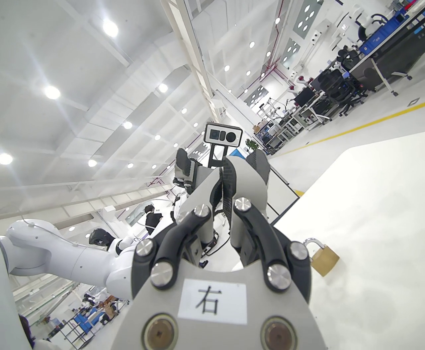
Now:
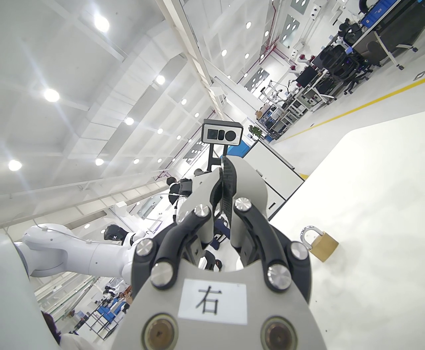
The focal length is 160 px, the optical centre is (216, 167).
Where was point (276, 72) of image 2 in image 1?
[275, 90]
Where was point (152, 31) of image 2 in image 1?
[159, 41]
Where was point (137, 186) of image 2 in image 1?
[129, 191]
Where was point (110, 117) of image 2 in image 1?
[109, 119]
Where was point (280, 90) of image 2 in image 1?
[278, 108]
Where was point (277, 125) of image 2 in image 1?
[274, 141]
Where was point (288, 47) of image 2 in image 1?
[287, 68]
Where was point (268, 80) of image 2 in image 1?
[267, 97]
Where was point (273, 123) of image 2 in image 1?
[269, 139]
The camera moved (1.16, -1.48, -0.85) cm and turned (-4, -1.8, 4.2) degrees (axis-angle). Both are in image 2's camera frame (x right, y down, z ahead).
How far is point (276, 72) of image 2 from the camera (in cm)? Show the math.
Same point in image 1: (275, 90)
Lens distortion: small
With the camera's turn undone = (275, 90) rotated by (4, 1.8, -4.2) degrees = (277, 70)
Shift in y = 70 - 72 = -2 px, too small to triangulate
Depth ≈ 576.8 cm
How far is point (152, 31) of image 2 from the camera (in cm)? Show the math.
Same point in image 1: (159, 41)
Lens distortion: too large to triangulate
Depth ≈ 288.5 cm
